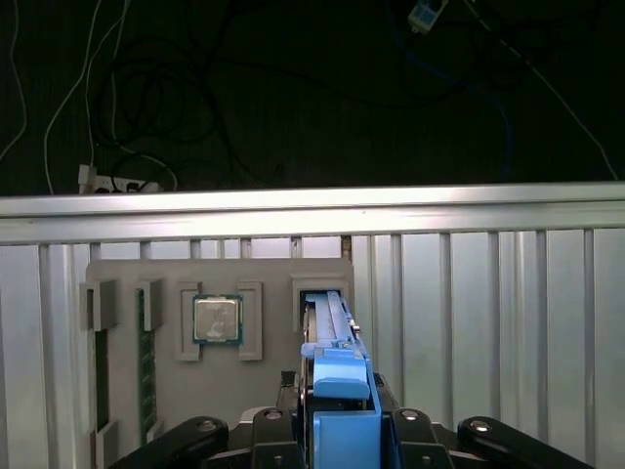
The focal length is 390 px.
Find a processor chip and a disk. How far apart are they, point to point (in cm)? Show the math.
Processor chip: pixel (217, 319), depth ≈ 28.8 cm
Disk: pixel (332, 337), depth ≈ 16.2 cm
Offset in the image plane ≈ 8.2 cm
Depth offset = 28.8 - 16.2 = 12.6 cm
Total distance = √(offset in the image plane² + depth offset²) = √(8.2² + 12.6²) = 15.0 cm
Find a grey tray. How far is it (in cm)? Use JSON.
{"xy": [177, 392], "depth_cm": 29.9}
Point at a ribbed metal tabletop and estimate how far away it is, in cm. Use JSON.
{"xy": [488, 323], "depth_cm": 31.5}
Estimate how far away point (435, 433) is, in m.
0.10
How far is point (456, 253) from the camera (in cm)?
31.3
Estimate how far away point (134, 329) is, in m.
0.30
